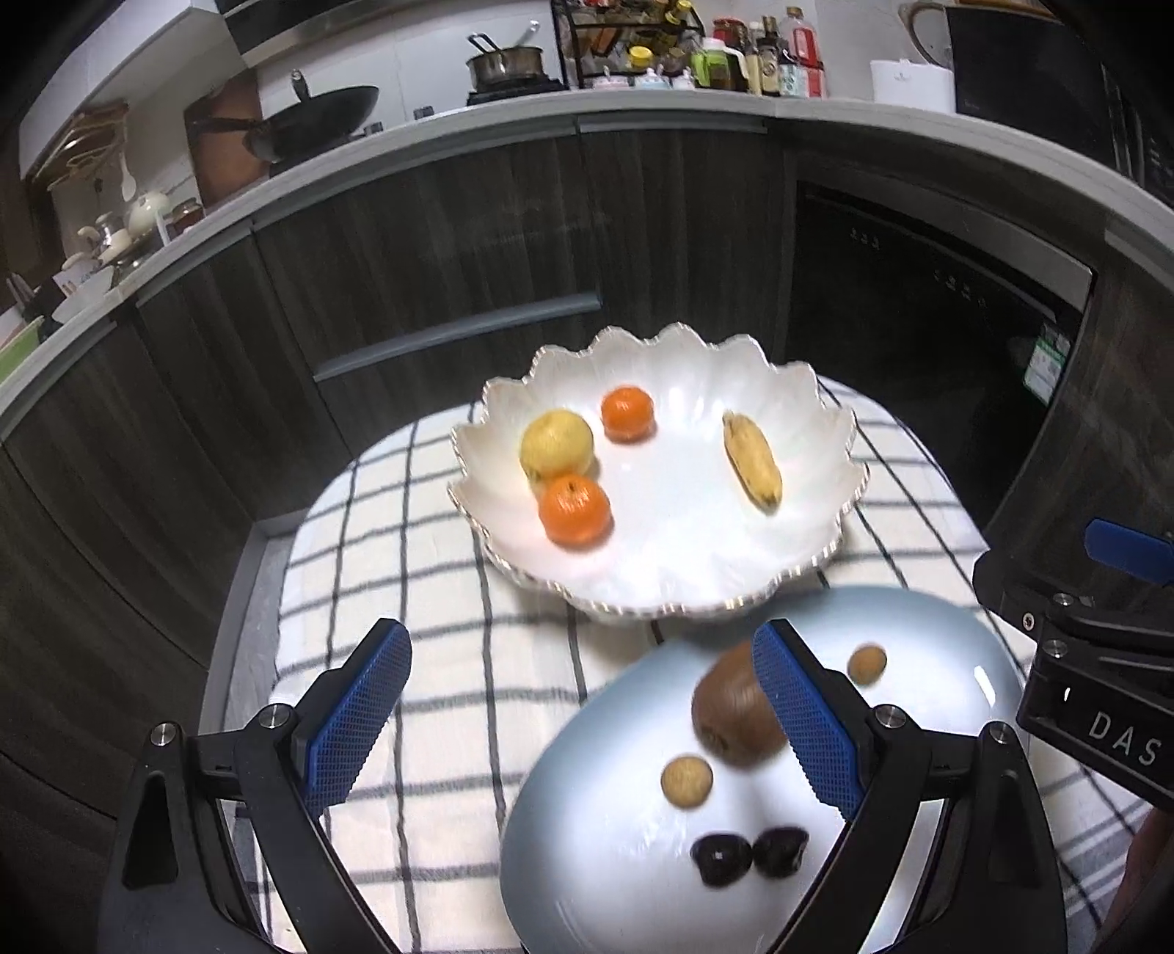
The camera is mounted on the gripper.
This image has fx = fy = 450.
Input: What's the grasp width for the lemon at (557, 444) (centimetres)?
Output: 5.4 centimetres
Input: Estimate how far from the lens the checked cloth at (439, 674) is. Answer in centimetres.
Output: 25.9 centimetres
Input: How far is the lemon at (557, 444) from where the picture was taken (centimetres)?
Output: 31.2 centimetres
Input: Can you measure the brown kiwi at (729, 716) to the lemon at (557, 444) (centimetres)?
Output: 20.8 centimetres
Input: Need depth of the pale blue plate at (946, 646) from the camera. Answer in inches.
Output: 8.0 inches
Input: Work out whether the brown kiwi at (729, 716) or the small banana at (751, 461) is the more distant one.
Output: the small banana
